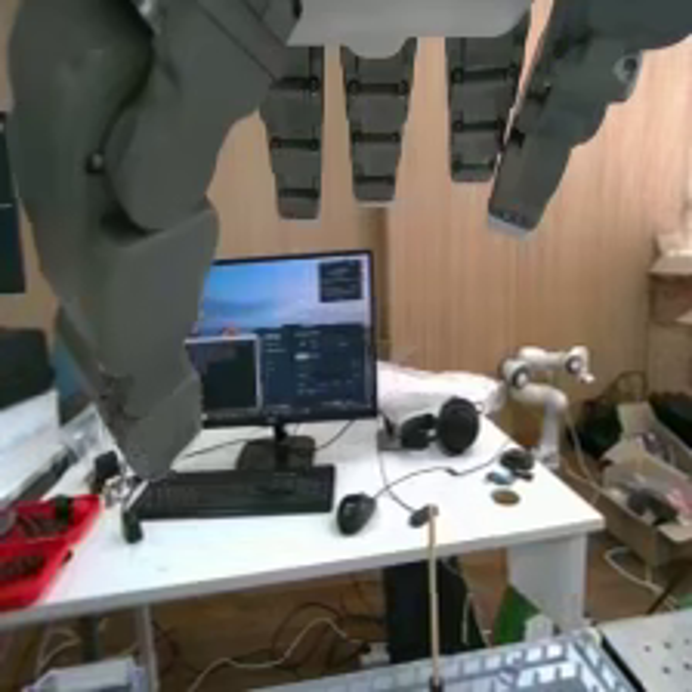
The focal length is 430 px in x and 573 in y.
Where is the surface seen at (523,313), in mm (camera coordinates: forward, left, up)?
(2856, -1170, 158)

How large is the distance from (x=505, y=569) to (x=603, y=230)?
76.62 inches

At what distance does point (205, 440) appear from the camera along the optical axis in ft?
4.09

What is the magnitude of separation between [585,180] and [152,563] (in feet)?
10.04

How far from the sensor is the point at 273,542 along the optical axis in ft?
2.66

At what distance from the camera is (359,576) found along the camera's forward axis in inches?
78.29

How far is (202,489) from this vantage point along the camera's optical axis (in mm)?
964

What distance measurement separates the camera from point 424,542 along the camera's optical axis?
786 millimetres

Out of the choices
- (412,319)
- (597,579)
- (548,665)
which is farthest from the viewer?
(412,319)

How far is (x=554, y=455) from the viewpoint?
106.37 inches

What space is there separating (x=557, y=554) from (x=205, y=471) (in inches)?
31.31

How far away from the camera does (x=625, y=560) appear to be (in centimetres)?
205.9

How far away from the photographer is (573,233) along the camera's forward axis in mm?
2862

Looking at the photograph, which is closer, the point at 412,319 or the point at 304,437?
the point at 304,437

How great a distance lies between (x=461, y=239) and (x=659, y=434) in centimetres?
138.6

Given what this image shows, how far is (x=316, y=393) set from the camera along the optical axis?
3.583 ft

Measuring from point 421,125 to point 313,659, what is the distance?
2.22m

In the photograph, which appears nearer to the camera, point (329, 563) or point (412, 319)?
point (329, 563)

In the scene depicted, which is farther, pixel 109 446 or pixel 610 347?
pixel 610 347

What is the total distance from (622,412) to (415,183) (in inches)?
62.13

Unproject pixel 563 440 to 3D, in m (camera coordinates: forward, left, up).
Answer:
(3.076, -1.557, -0.527)

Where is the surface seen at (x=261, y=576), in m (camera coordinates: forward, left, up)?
(0.735, 0.156, -0.304)

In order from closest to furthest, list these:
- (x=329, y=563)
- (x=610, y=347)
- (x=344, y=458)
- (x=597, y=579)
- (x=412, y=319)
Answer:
(x=329, y=563) < (x=344, y=458) < (x=597, y=579) < (x=412, y=319) < (x=610, y=347)
